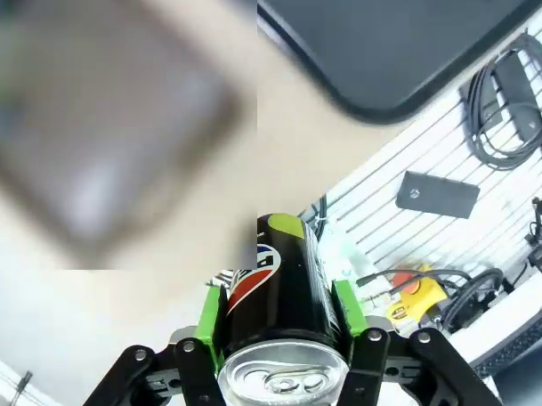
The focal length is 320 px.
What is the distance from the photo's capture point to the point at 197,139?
11.60 inches

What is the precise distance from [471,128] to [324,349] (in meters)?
0.47

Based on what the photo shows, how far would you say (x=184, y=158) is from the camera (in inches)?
11.93

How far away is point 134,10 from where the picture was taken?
0.23 m

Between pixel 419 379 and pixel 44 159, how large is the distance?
38.4 centimetres

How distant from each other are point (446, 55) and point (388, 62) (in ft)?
0.21

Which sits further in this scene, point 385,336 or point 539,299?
point 539,299

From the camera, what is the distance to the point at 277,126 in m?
0.29

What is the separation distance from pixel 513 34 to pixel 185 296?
495mm

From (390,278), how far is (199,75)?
1.548 ft

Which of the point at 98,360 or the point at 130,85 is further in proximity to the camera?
the point at 98,360

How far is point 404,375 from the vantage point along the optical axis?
0.09 m

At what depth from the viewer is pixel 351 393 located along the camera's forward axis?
0.07 metres

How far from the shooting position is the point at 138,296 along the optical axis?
1.298ft

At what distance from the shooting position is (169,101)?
0.28m

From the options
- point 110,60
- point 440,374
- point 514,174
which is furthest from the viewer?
point 514,174

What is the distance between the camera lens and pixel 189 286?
1.259 ft

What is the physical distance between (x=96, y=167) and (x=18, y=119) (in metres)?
0.12

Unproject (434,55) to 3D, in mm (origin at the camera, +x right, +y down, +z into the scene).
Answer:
(155, -141, 257)

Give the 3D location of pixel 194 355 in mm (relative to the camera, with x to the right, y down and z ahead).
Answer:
(-23, 46, 87)

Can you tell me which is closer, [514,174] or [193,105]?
[193,105]

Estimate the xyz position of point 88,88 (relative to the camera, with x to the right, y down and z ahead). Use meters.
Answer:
(-0.176, -0.112, 0.264)

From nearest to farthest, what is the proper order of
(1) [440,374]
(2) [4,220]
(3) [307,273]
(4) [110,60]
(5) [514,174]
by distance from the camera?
(1) [440,374] → (3) [307,273] → (4) [110,60] → (2) [4,220] → (5) [514,174]
